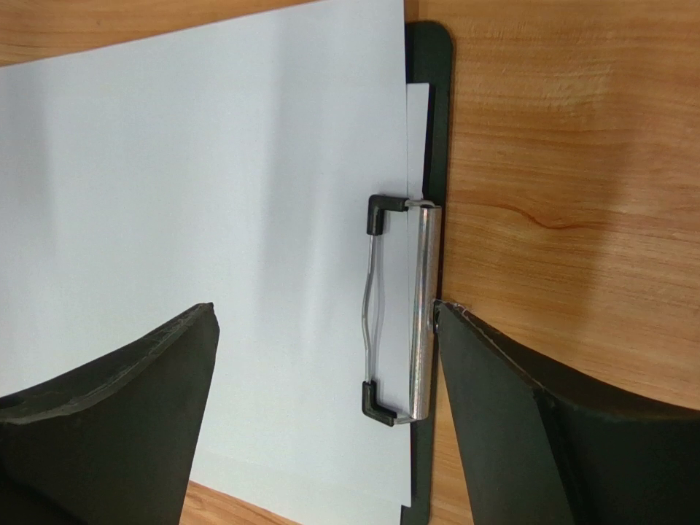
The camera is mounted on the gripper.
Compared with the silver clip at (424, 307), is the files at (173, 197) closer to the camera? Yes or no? no
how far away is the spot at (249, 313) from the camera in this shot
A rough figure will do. Estimated at 227 mm.
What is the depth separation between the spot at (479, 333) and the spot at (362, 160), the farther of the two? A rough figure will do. By about 74 mm.
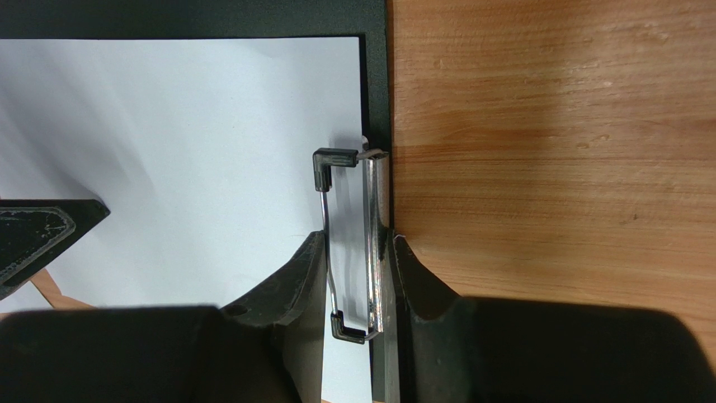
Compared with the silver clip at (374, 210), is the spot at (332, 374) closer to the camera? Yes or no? no
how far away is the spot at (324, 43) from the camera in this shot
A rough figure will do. Estimated at 124 mm.
